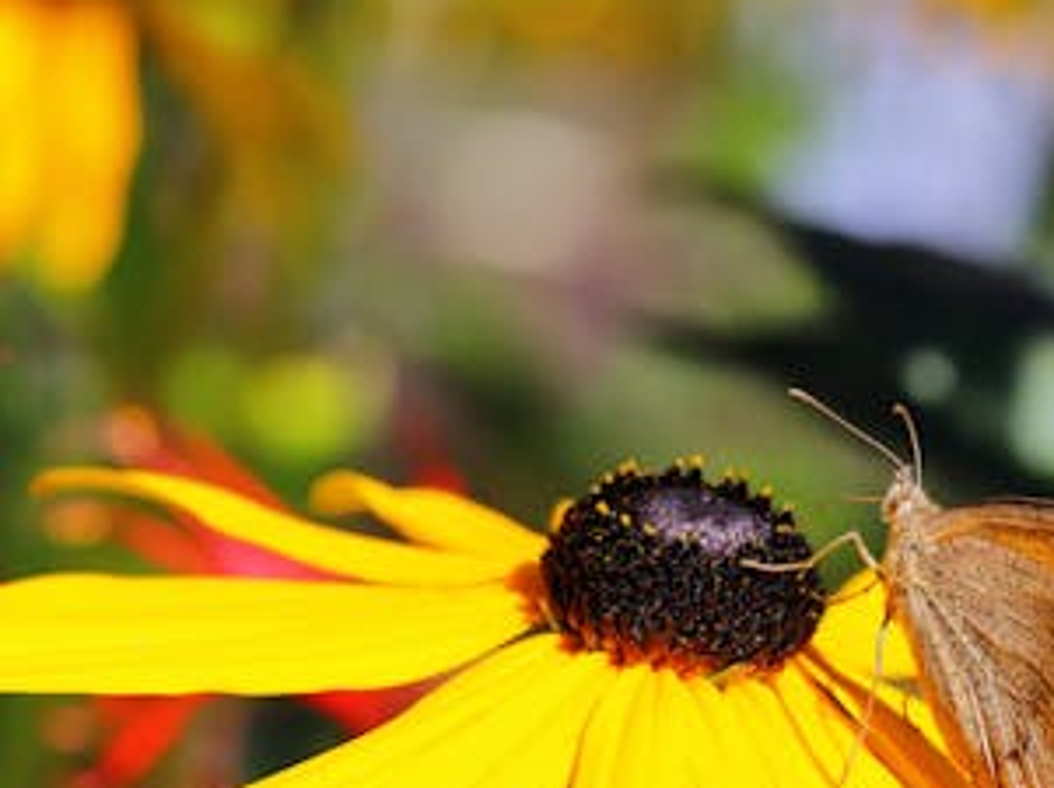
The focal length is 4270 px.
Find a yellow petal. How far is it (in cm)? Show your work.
Pixel: (281, 530)
Edge pixels: (43, 474), (502, 576)
Size in the image = √((502 − 43)² + (576 − 474)²) = 470 px
True size ≈ 2.9 cm
Distance from the camera = focal length × true size / size in the image = 4270 × 2.9 / 470 = 26.3 cm
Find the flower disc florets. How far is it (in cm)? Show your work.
Pixel: (681, 572)
Edge pixels: (548, 551), (821, 597)
Size in the image = √((821 − 548)² + (597 − 551)²) = 277 px
True size ≈ 1.6 cm
Distance from the camera = focal length × true size / size in the image = 4270 × 1.6 / 277 = 24.7 cm
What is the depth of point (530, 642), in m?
0.252
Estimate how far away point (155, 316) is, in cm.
38.7
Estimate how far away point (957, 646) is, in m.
0.258
